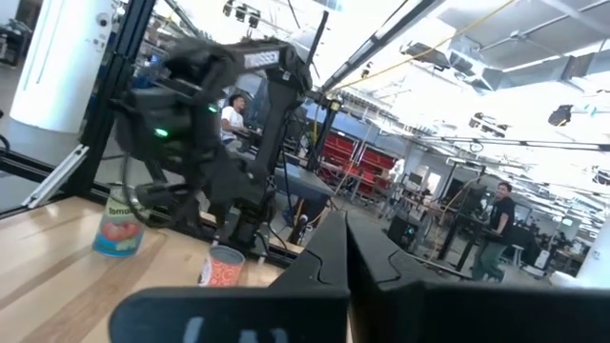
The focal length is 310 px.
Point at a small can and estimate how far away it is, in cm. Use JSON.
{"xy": [225, 260], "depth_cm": 51.7}
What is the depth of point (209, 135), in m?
0.401
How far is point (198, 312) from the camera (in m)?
0.036
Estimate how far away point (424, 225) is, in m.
4.523
